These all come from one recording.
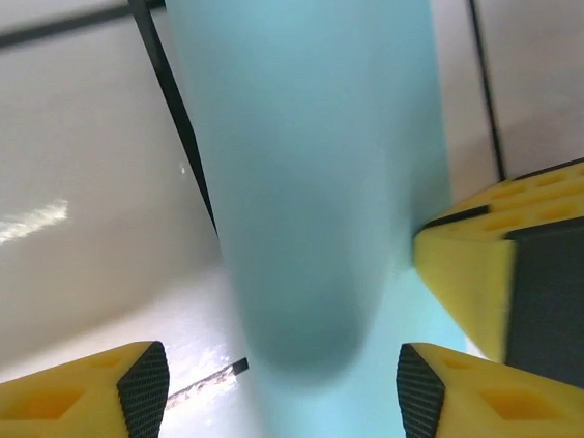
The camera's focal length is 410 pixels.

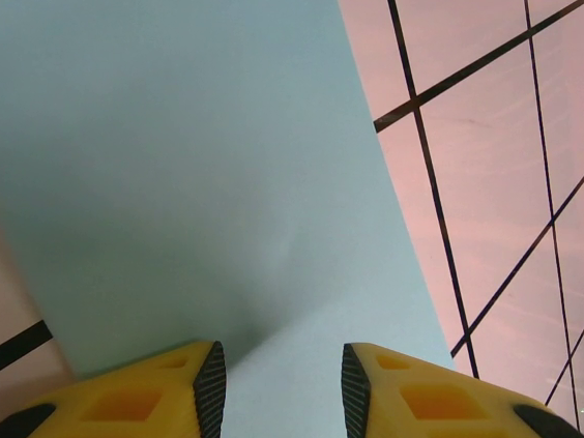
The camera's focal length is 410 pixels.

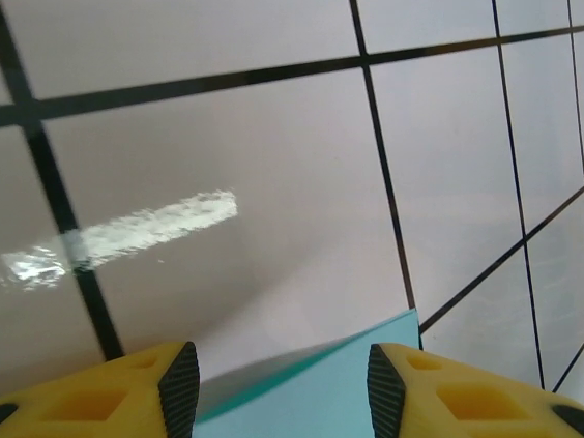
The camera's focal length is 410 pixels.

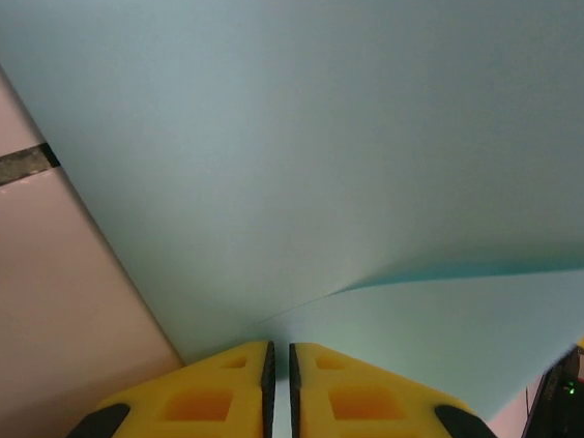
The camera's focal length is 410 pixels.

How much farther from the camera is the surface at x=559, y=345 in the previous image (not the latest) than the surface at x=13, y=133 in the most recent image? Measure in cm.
19.2 cm
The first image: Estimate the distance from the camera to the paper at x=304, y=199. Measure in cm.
Around 11.8 cm
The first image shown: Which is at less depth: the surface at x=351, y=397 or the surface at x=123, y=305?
The surface at x=123, y=305
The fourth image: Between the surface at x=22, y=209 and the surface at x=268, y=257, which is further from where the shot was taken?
The surface at x=268, y=257
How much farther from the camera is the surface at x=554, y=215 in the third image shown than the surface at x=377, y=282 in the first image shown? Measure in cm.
10.7 cm
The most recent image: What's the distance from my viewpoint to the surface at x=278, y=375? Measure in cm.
Around 9.9 cm
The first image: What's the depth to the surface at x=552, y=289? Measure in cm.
Around 9.6 cm
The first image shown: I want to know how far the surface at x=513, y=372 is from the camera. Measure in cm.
Around 7.6 cm
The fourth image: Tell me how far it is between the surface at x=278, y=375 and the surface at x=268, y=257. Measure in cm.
Around 3.1 cm
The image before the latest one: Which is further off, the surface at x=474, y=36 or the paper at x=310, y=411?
The surface at x=474, y=36
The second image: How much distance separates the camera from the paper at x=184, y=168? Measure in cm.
Around 8.7 cm
